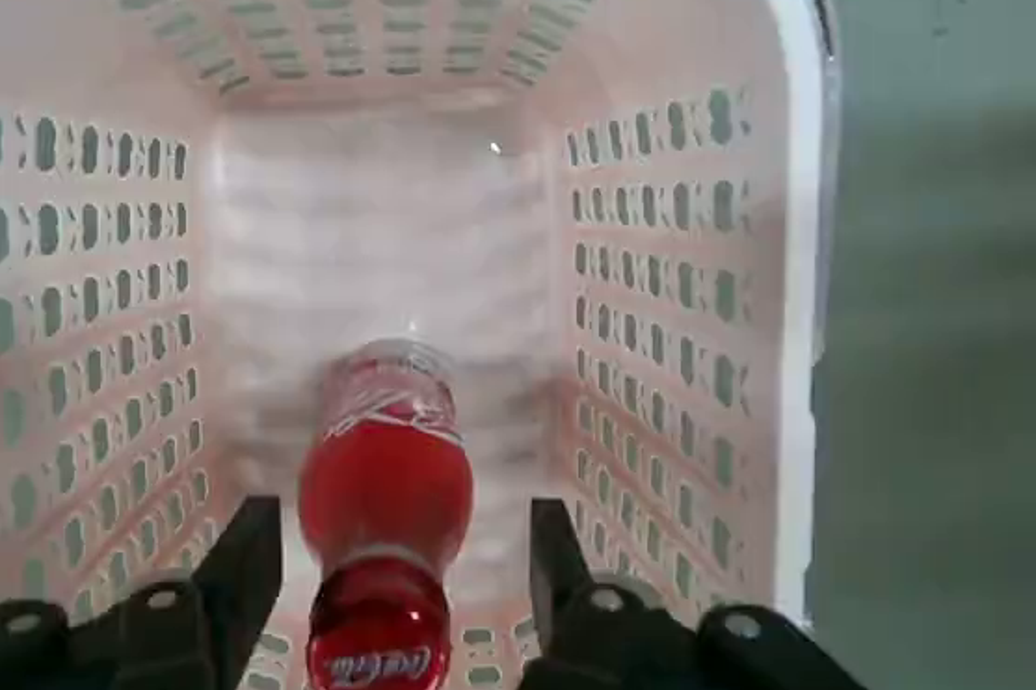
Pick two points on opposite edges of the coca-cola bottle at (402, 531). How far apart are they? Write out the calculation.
Real size ≈ 4.5 cm
Edge pixels: (302, 531), (465, 531)
Size in pixels = 465 − 302 = 163 px
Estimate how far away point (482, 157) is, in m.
0.30
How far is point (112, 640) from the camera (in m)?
0.10
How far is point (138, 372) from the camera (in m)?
0.24
